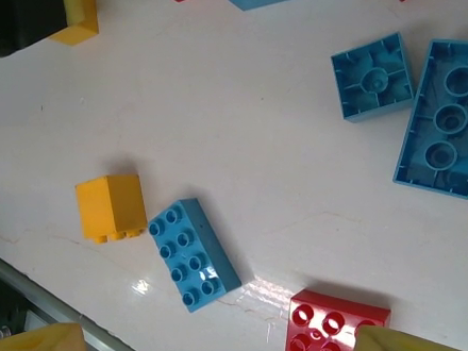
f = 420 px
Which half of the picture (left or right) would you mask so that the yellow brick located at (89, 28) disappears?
Left

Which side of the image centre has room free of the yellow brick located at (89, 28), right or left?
Right

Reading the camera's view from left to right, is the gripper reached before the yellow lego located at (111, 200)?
No

